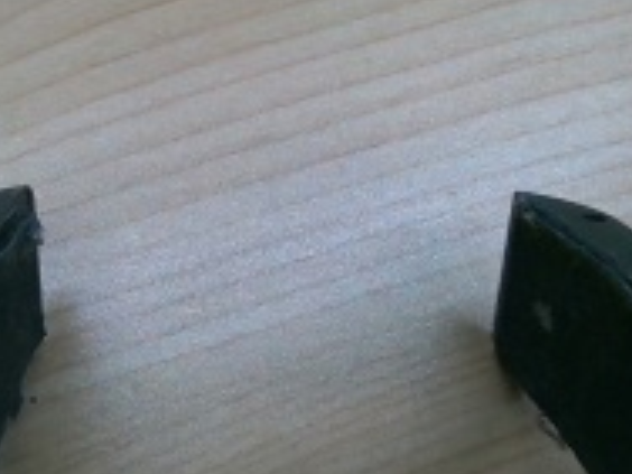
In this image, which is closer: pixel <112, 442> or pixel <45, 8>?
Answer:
pixel <112, 442>
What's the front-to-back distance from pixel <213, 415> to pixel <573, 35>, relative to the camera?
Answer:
41 millimetres
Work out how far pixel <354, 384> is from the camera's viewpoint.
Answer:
113 millimetres
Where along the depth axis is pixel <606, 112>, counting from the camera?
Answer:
141 millimetres
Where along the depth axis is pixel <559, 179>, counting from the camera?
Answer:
133 millimetres
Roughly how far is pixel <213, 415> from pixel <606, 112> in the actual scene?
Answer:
90 millimetres
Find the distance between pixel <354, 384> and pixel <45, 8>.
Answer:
89 millimetres
